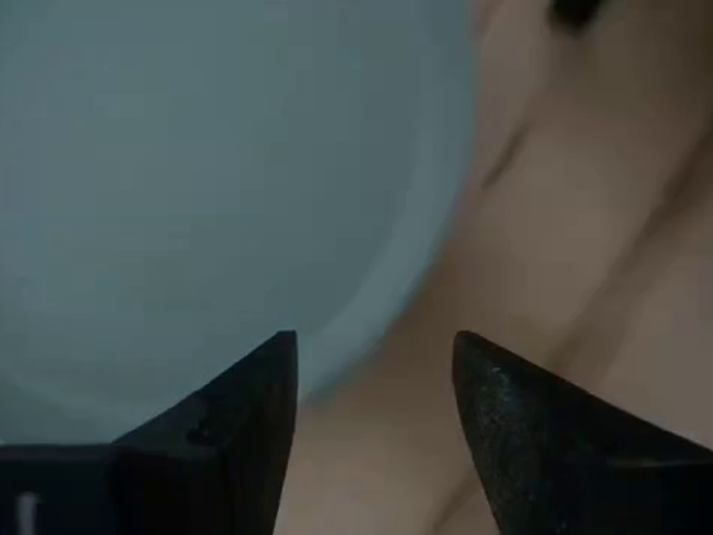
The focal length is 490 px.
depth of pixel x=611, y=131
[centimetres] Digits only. 13.0
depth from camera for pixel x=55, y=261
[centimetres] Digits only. 14.3
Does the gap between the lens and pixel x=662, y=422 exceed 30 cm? no
